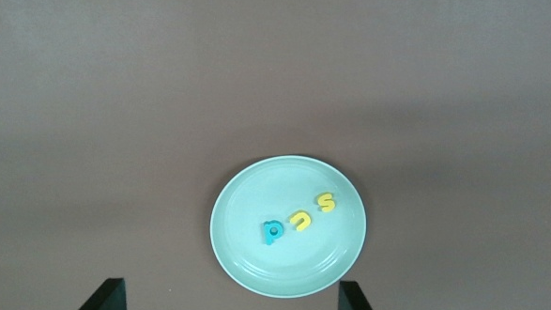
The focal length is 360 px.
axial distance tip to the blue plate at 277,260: 13 inches
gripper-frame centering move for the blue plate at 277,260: 1 inch to the right, 5 inches down
